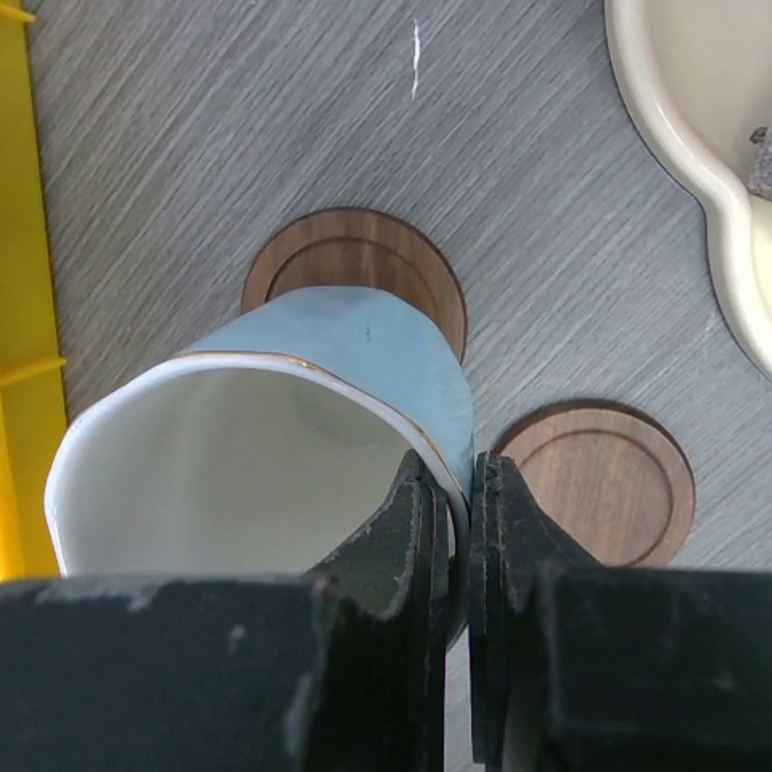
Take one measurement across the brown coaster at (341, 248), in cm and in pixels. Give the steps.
True size ≈ 7.8 cm
Edge pixels: (262, 250), (461, 295)
Apparent size = √((461 − 262)² + (295 − 250)²) = 204 px
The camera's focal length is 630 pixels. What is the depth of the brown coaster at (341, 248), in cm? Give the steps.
Depth = focal length × true size / apparent size = 630 × 7.8 / 204 = 24.1 cm
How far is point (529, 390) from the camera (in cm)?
25.7
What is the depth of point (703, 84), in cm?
21.7
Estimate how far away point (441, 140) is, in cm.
23.2
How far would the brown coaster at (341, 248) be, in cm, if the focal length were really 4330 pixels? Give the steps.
Depth = focal length × true size / apparent size = 4330 × 7.8 / 204 = 165.6 cm
